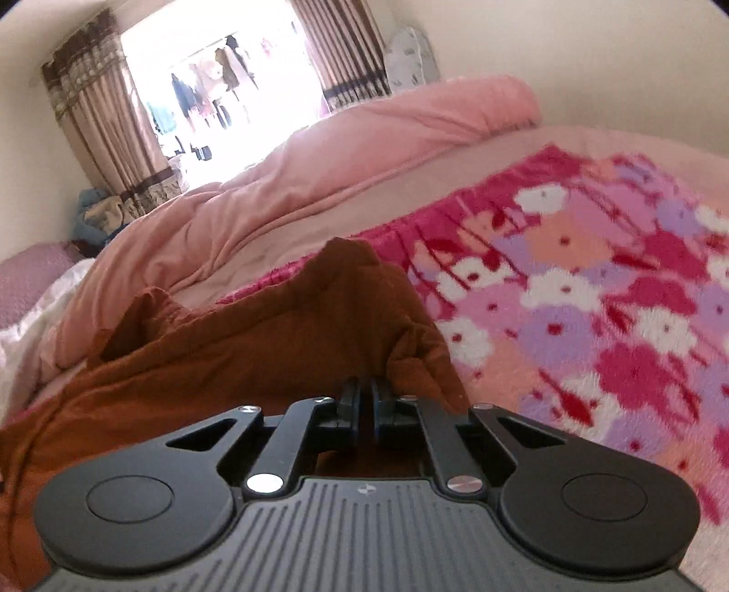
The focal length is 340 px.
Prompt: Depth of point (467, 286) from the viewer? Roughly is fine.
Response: Estimated at 23 cm.

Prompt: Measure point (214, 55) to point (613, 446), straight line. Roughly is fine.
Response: Just about 326 cm.

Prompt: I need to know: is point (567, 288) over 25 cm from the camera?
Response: no

